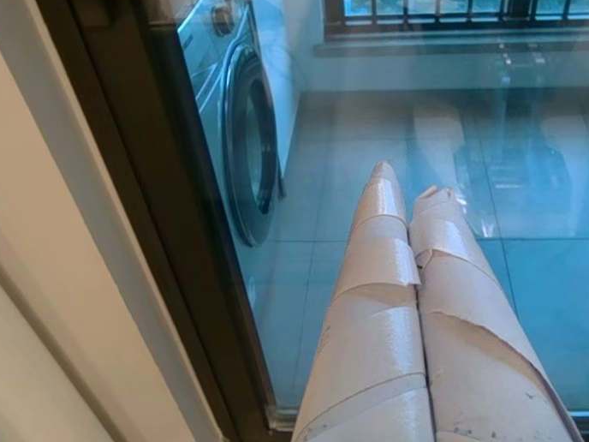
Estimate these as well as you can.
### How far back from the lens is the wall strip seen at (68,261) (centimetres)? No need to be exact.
77 cm

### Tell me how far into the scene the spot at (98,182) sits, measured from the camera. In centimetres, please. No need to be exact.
77 cm

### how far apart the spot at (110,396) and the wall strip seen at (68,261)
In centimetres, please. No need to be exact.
32 cm

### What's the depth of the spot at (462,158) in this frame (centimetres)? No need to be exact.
74 cm

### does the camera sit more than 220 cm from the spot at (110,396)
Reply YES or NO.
NO

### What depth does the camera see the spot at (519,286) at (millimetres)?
896 mm

